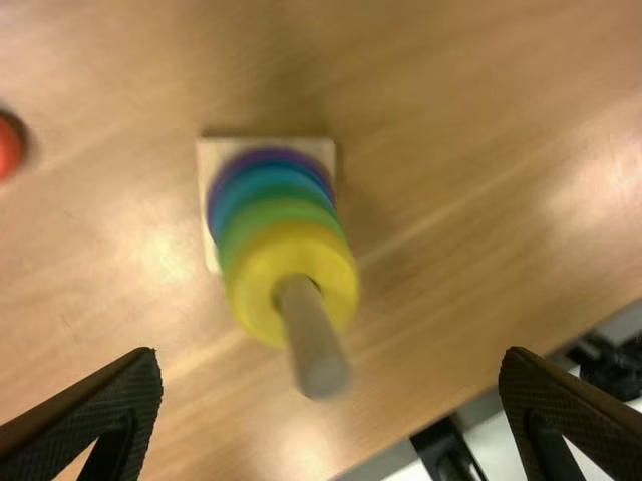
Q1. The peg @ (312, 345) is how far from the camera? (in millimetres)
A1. about 102 millimetres

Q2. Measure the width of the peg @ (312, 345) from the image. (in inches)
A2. about 0.5 inches

